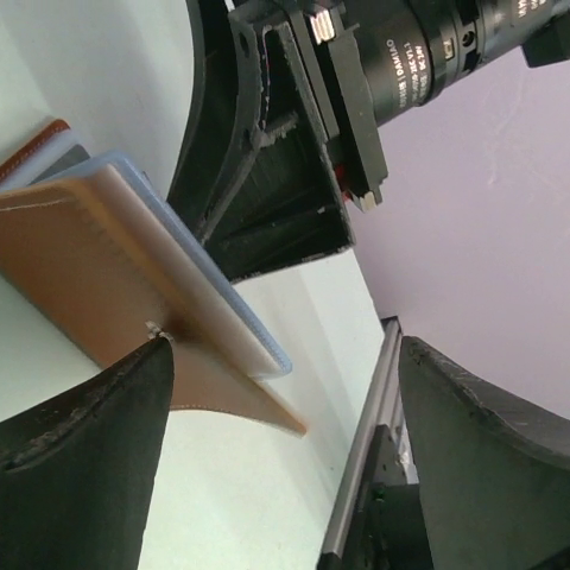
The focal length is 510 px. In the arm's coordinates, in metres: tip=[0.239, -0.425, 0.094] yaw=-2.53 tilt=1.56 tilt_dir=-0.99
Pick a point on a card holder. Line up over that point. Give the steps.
Card holder: pixel (75, 240)
Where the gripper would land: (207, 368)
Offset right in the image: about -0.051 m
Offset up in the image: about 0.016 m
Image right, in the arm's axes = (cos(yaw), sin(yaw)) = (cos(-2.53), sin(-2.53)) = (-0.819, -0.574)
Image up, in the arm's axes = (-sin(yaw), cos(yaw)) = (0.574, -0.819)
Move = offset right * image right + offset up * image up = -0.051 * (-0.819, -0.574) + 0.016 * (0.574, -0.819) = (0.051, 0.016) m
Target = tip + move = (0.239, -0.425) + (0.051, 0.016) = (0.290, -0.409) m
Distance to move = sqrt(0.051^2 + 0.016^2) = 0.053 m
Lined up before moving (within 0.02 m)? 0.053 >= 0.02, so no
